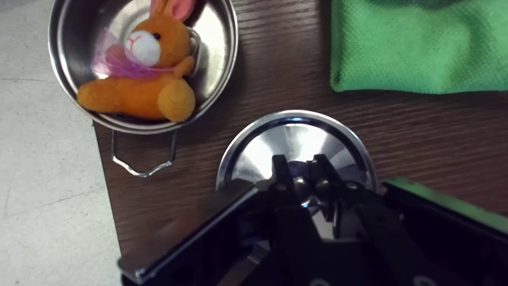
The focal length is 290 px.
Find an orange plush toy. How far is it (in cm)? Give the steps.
Location: (145, 91)
Opposite edges: (94, 61), (194, 61)
Apparent size = 194 - 94 = 100 px
Real size: about 5.7 cm
Depth = focal length * real size / apparent size = 290 * 5.7 / 100 = 16.5 cm
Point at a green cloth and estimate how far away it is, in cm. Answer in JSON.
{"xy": [417, 46], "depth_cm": 15.7}
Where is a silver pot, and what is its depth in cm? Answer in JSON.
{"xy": [80, 17], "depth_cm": 16.6}
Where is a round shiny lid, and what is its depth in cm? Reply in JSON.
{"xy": [297, 134], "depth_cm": 17.5}
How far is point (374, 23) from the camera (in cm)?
15.2
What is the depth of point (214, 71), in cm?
17.3
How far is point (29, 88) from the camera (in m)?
0.930
